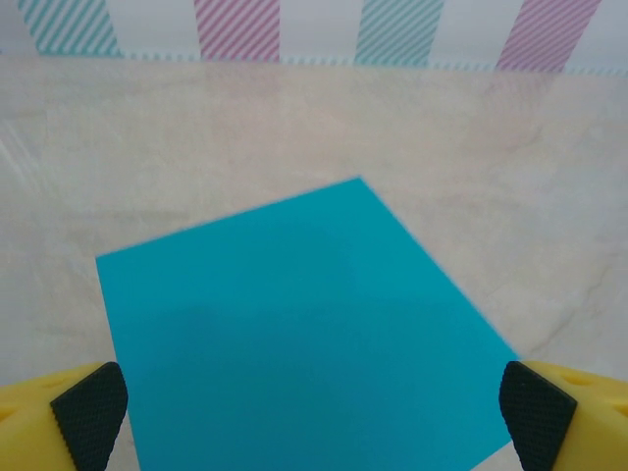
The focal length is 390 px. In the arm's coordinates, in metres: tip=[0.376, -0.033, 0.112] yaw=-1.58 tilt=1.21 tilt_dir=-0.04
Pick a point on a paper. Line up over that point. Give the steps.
Paper: pixel (304, 334)
Spot straight below the gripper: below the picture
Error right in the picture ≈ 0.004 m
Error up in the picture ≈ 0.066 m
Picture right, in the arm's axes = (cos(yaw), sin(yaw)) = (cos(-1.58), sin(-1.58)) = (-0.009, -1.000)
Picture up, in the arm's axes = (-sin(yaw), cos(yaw)) = (1.000, -0.009)
Move = error right × picture right + error up × picture up = 0.004 × (-0.009, -1.000) + 0.066 × (1.000, -0.009) = (0.066, -0.005) m
Goal = tip + move = (0.376, -0.033) + (0.066, -0.005) = (0.442, -0.038) m
Distance to move = √(0.066² + (-0.005)²) = 0.066 m
Lined up before moving (within 0.02 m)? 0.066 ≥ 0.02, so no
